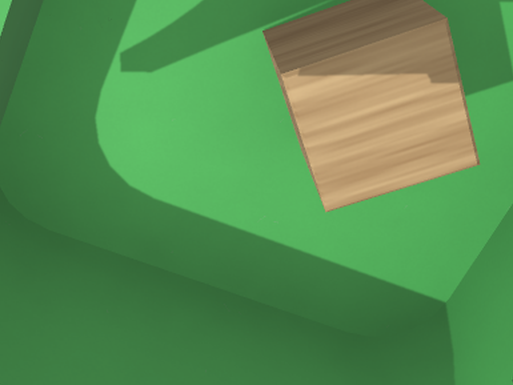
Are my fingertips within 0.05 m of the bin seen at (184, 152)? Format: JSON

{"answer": false}

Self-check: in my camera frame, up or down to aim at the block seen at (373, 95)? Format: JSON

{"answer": "up"}

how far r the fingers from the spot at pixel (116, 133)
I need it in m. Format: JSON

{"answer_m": 0.093}

